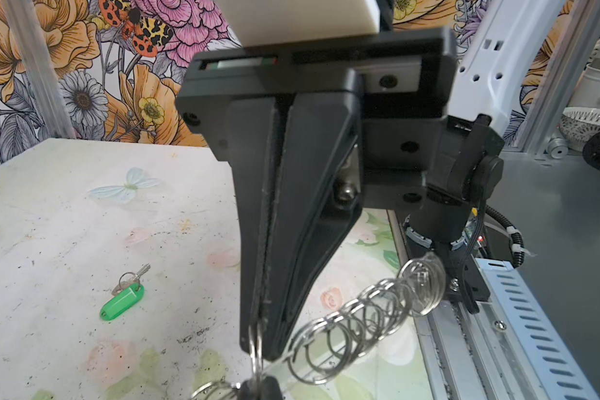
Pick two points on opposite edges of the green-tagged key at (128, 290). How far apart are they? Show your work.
Physical span ≈ 7.6 cm
Opposite edges: (109, 320), (147, 264)
Apparent span = √((147 − 109)² + (320 − 264)²) = 68 px
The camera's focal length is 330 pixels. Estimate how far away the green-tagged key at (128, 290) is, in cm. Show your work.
Distance from the camera = focal length × physical span ÷ apparent span = 330 × 7.6 ÷ 68 = 36.9 cm
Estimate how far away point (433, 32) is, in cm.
10.4
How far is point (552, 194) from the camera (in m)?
0.505
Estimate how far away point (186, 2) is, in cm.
61.9
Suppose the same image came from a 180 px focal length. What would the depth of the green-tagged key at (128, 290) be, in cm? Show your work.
Distance from the camera = focal length × physical span ÷ apparent span = 180 × 7.6 ÷ 68 = 20.1 cm
